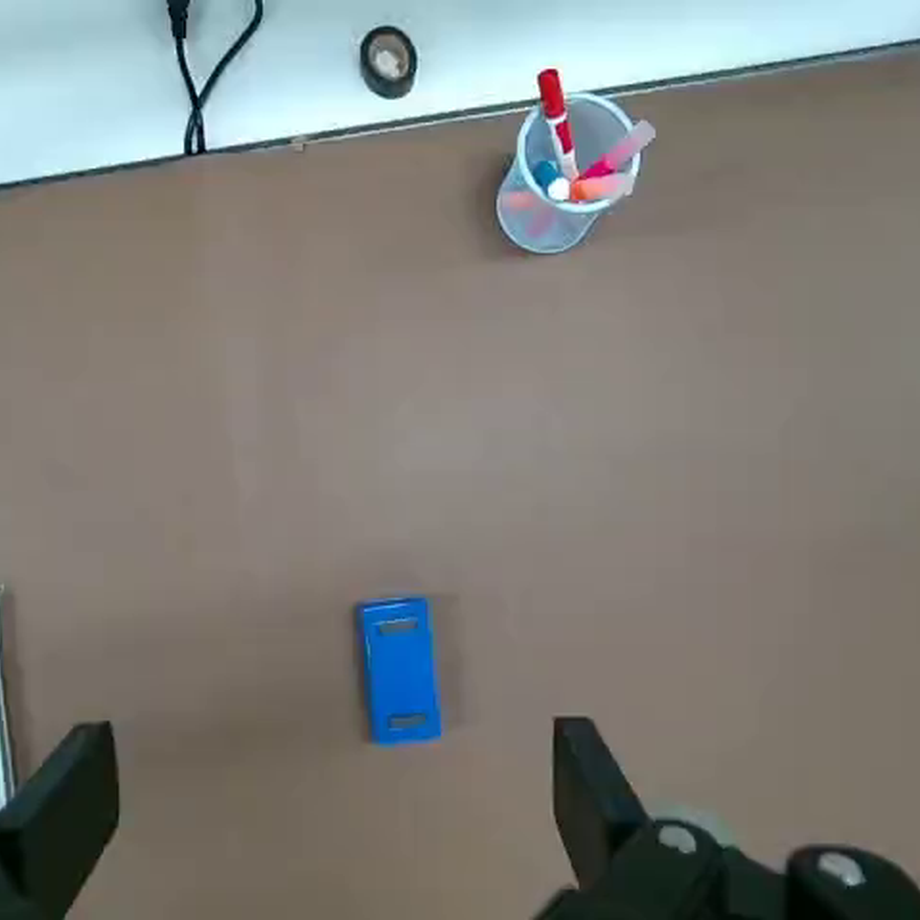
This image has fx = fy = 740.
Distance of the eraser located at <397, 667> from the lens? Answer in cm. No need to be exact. 57
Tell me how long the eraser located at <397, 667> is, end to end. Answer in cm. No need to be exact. 11
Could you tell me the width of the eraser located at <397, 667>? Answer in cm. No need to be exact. 6
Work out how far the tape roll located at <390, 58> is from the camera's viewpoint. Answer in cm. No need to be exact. 63
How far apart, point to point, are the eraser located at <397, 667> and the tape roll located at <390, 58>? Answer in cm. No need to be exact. 51
